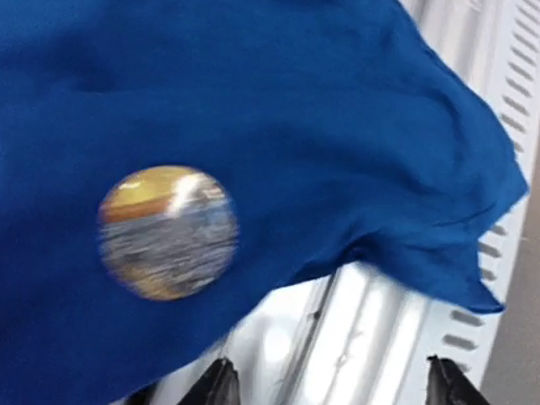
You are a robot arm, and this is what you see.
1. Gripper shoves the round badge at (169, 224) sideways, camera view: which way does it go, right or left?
left
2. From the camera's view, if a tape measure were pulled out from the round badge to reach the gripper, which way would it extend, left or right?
right
